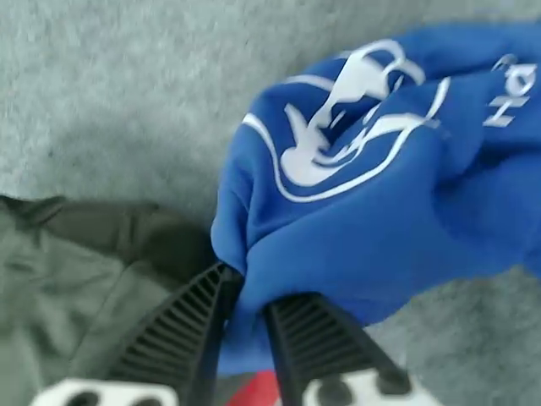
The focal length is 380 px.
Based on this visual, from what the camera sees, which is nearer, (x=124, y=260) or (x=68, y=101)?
(x=124, y=260)

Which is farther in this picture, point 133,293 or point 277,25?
point 277,25

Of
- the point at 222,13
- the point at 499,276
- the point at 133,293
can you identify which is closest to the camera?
the point at 133,293

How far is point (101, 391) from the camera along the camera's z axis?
73mm

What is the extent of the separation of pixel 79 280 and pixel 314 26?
197 millimetres

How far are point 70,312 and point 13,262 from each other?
34mm

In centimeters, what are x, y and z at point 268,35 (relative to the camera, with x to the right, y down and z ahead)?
(-0.1, -10.8, 24.6)

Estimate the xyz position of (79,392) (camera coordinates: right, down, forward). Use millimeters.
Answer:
(-36, 36, 72)

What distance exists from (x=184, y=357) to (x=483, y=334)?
0.694 ft

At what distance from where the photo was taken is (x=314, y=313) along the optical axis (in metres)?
0.105

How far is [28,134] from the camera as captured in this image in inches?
10.81

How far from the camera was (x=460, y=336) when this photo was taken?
0.233 m

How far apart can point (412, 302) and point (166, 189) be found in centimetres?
17.5

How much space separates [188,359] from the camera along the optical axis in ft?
0.284

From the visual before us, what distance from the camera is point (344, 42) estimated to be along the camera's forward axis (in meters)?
0.238

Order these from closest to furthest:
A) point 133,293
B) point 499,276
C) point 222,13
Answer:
point 133,293 → point 499,276 → point 222,13

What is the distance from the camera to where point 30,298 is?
17.2 cm

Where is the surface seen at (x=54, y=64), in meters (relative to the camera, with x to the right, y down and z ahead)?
(-0.152, -0.098, 0.270)

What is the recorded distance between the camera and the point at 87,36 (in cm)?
26.6

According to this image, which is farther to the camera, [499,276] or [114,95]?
[114,95]

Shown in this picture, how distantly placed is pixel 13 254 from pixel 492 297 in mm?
257

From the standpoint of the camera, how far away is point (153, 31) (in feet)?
0.846

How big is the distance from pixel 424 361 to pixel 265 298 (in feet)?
0.562
